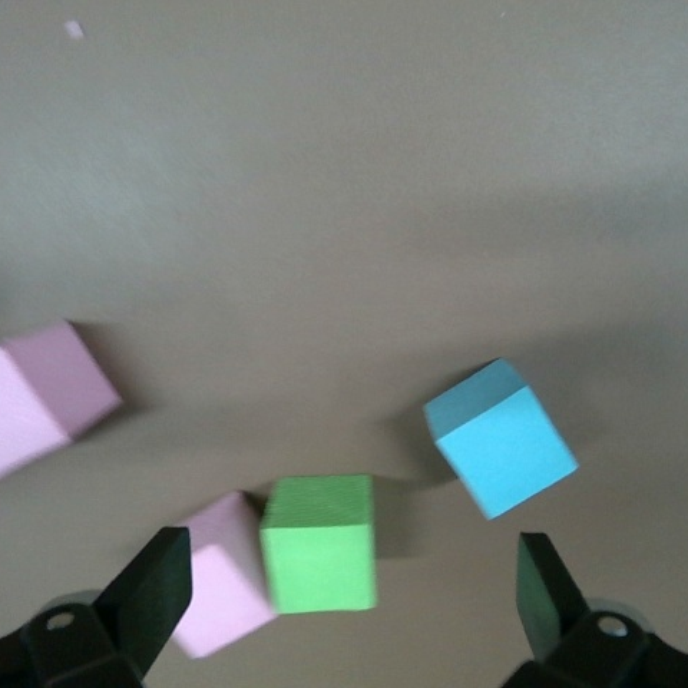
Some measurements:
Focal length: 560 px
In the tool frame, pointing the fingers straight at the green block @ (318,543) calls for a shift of 0.031 m left and 0.064 m down.
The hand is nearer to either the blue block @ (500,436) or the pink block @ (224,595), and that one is the blue block.
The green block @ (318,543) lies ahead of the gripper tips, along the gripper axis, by 0.152 m.
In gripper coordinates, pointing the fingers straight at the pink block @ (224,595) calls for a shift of 0.089 m left and 0.098 m down.
